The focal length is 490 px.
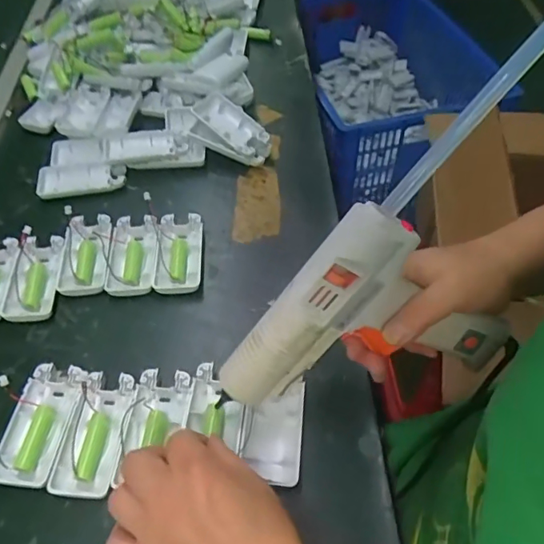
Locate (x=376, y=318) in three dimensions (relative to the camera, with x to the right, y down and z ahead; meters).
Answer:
(0.073, 0.033, 0.344)

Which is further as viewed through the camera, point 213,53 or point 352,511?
point 213,53

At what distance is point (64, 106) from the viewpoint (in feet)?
2.134

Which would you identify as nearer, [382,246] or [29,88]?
[382,246]

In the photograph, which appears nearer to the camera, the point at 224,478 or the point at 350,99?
the point at 224,478

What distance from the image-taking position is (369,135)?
1243 millimetres

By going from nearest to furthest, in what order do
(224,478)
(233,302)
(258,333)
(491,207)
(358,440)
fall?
1. (224,478)
2. (258,333)
3. (358,440)
4. (233,302)
5. (491,207)

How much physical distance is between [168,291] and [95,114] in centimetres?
30.8

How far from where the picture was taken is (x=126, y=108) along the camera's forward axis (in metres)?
0.645

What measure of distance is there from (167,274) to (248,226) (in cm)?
10.7

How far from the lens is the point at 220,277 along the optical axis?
0.496 m

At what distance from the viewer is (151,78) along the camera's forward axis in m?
0.661

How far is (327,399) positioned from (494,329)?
0.140 meters

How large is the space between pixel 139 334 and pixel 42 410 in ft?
0.334

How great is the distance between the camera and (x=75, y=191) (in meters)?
0.554

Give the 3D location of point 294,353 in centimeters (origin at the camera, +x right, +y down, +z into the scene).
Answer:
(1.5, 5.6, 34.2)

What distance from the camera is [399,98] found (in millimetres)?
1704

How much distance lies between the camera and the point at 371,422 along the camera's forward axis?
15.56 inches

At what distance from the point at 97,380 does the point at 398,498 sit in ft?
1.001

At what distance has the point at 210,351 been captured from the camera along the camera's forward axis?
1.457 feet

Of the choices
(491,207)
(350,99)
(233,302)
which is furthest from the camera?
(350,99)

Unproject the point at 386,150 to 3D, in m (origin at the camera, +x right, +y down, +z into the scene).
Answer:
(0.297, -0.318, 1.284)

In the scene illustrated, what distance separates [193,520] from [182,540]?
0.039 ft
